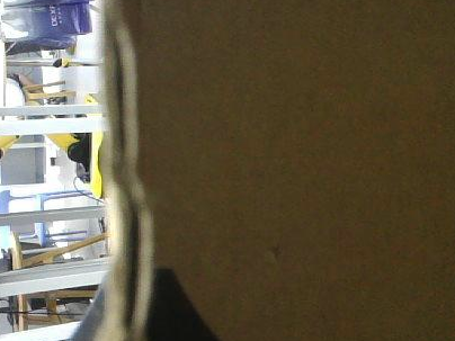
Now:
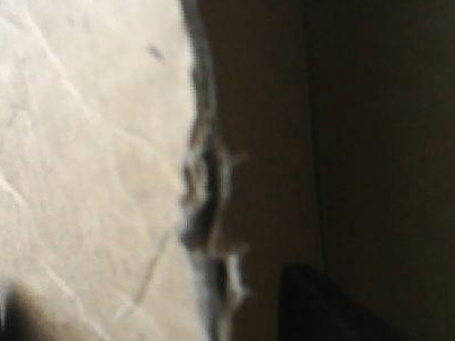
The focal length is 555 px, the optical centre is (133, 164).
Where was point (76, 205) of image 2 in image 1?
moved
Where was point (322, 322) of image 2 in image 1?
on the gripper
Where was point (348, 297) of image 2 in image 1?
on the gripper
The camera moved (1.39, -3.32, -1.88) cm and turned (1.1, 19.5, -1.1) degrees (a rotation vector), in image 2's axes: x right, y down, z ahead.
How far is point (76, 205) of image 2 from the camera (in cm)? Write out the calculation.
In image 1: it moved, so can't triangulate
Depth ≈ 10.3 cm
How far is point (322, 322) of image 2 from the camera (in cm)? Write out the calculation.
In image 1: it moves with the camera, so can't triangulate
Depth ≈ 9.6 cm
